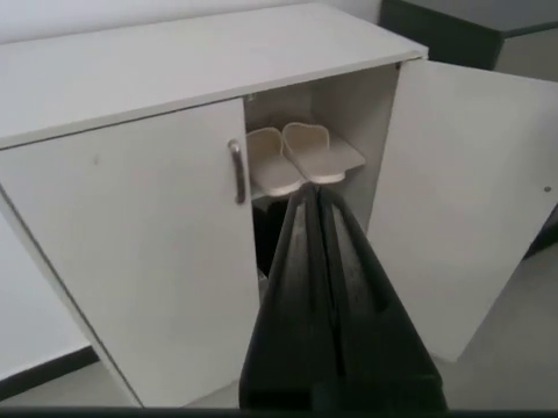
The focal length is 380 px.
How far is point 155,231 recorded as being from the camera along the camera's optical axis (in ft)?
1.527

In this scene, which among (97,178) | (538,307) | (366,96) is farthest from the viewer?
(538,307)

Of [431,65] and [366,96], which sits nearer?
[431,65]

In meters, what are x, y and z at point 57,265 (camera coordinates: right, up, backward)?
(-0.248, -0.063, -0.425)

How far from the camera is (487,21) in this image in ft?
1.958

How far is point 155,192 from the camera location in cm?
43.2

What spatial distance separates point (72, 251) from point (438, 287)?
647 mm

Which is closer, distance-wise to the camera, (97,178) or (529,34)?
(97,178)

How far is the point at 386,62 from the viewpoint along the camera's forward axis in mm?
484

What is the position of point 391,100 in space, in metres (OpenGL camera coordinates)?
(0.170, 0.164, -0.571)

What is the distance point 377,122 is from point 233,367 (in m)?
0.557

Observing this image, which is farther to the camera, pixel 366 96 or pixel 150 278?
pixel 366 96

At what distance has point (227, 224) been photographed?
51.8cm

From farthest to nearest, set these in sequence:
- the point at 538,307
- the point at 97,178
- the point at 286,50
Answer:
the point at 538,307, the point at 286,50, the point at 97,178

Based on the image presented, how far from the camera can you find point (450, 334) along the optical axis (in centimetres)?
82.4

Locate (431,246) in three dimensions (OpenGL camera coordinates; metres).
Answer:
(0.281, -0.070, -0.690)

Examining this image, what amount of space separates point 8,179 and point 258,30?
375mm

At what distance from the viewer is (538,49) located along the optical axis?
60.8 cm

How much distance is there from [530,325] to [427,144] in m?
0.884

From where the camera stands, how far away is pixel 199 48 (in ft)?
1.619

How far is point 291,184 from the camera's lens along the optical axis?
604mm

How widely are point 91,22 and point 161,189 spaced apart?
1.057 ft

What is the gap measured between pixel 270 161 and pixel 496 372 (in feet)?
2.912
